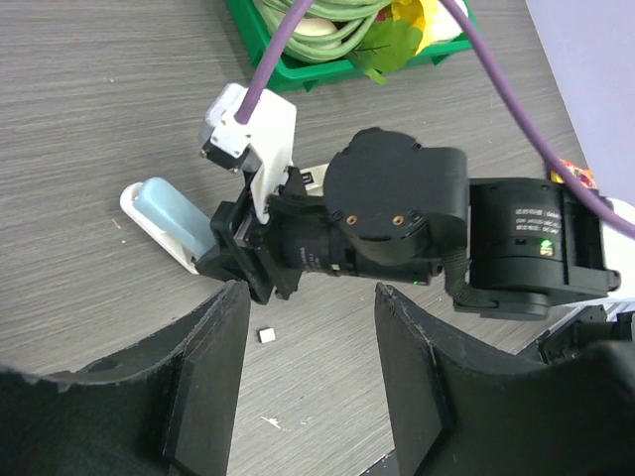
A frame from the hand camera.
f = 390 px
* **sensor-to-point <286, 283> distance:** 30 cm
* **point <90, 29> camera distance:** 38 cm
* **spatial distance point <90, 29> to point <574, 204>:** 45 cm
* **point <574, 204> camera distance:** 23 cm
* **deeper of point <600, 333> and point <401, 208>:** Point <600, 333>
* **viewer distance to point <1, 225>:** 32 cm
